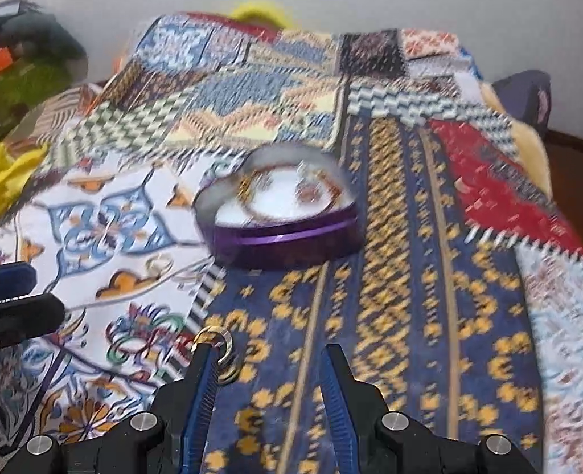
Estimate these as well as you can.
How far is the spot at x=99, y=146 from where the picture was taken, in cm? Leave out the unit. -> 31.4
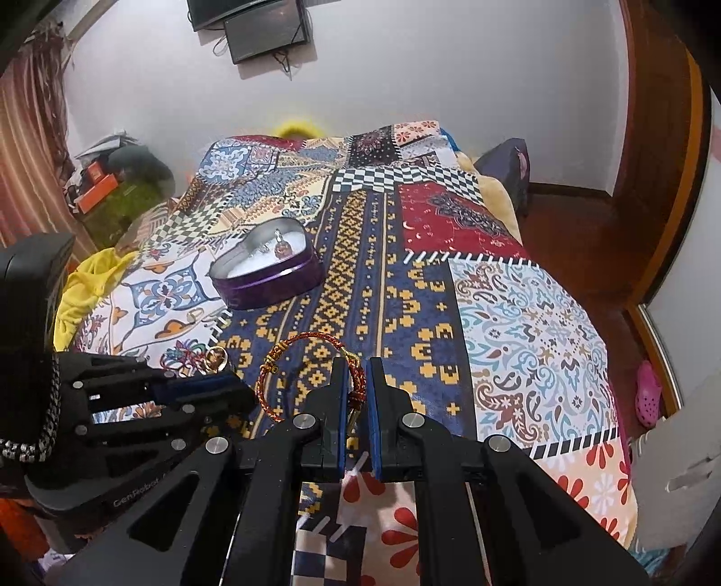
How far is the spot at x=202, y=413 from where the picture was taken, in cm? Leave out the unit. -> 12.3
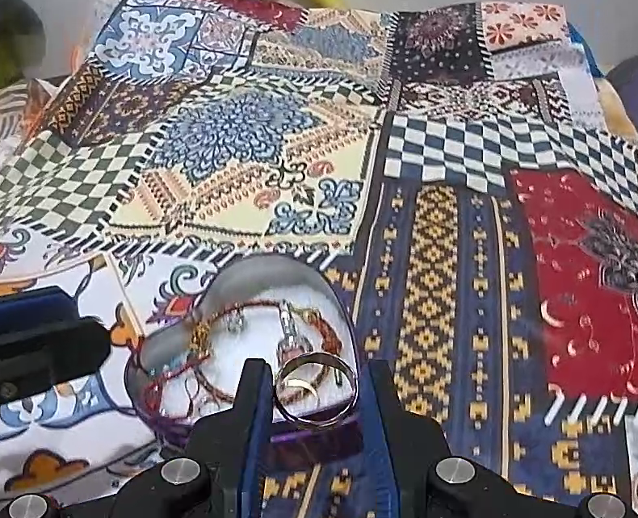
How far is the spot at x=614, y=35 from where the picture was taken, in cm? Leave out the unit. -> 118.4
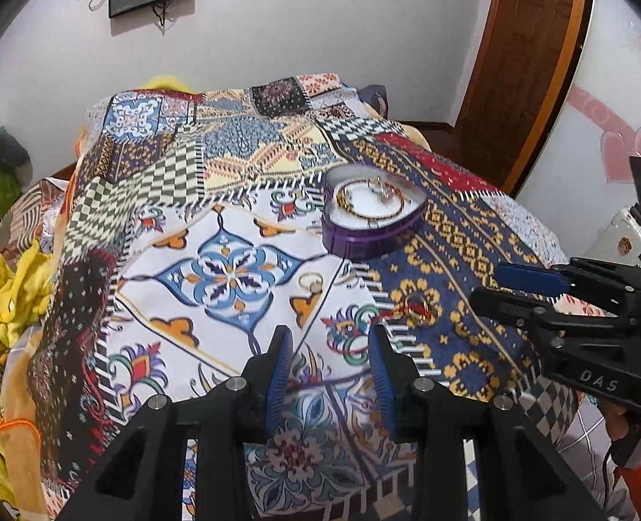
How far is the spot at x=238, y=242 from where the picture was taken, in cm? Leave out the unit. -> 22.8
